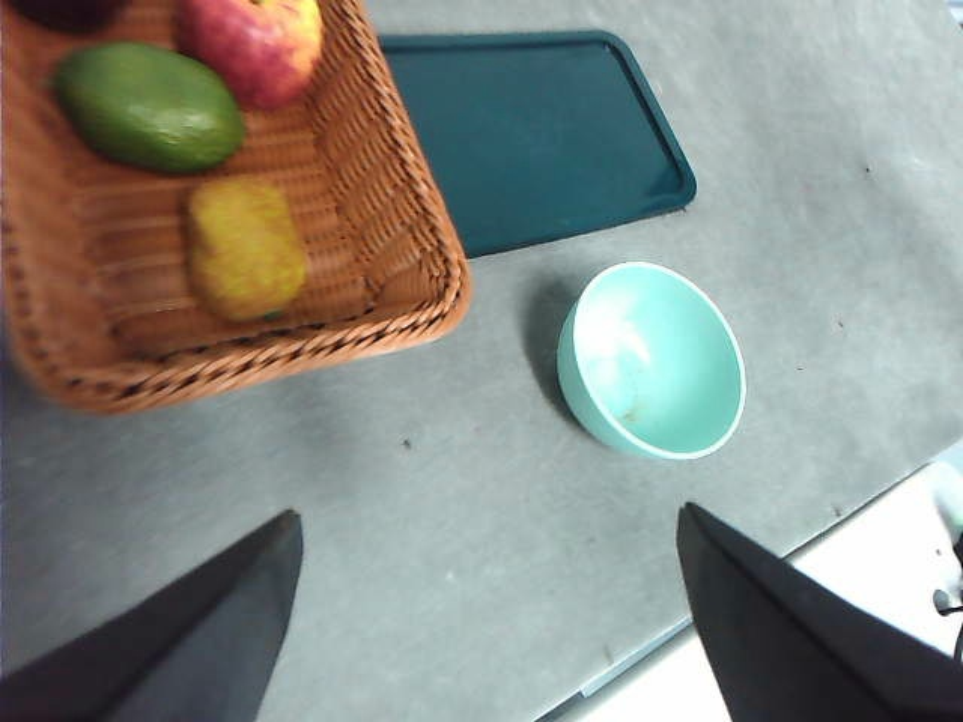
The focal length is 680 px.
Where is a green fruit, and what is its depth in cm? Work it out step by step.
Pixel: (148, 106)
Edge pixels: (130, 164), (165, 49)
Apparent size = sqrt((165 - 130)^2 + (164 - 49)^2) = 120 px
Real size ≈ 5.6 cm
Depth = focal length * real size / apparent size = 680 * 5.6 / 120 = 31.7 cm
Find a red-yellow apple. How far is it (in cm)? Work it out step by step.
Pixel: (256, 39)
Edge pixels: (194, 55), (319, 55)
Apparent size = 319 - 194 = 125 px
Real size ≈ 6.1 cm
Depth = focal length * real size / apparent size = 680 * 6.1 / 125 = 33.2 cm
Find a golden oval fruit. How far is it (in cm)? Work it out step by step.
Pixel: (246, 248)
Edge pixels: (234, 177), (257, 318)
Apparent size = sqrt((257 - 234)^2 + (318 - 177)^2) = 143 px
Real size ≈ 6.7 cm
Depth = focal length * real size / apparent size = 680 * 6.7 / 143 = 31.9 cm
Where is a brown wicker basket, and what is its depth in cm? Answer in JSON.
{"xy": [376, 179], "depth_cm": 37.0}
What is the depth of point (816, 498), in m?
0.48
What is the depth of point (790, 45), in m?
0.68
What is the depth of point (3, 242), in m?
0.26
